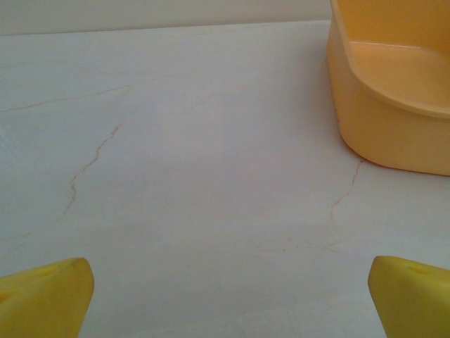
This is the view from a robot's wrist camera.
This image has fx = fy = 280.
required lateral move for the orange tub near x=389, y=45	right
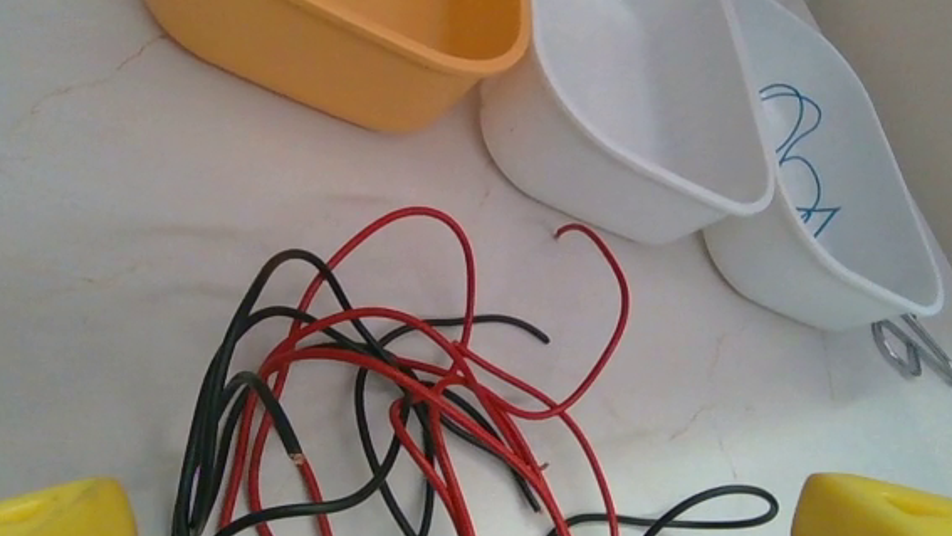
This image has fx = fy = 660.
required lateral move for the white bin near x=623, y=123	right
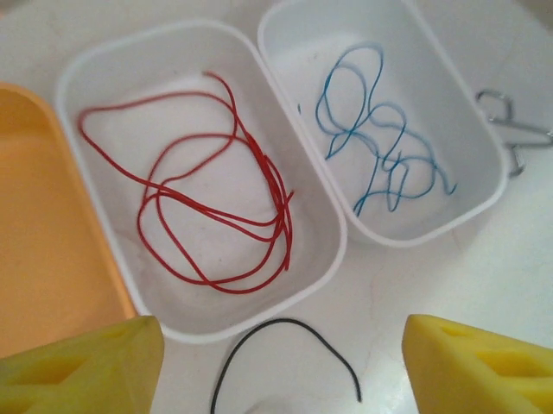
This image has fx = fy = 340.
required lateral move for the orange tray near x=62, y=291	left
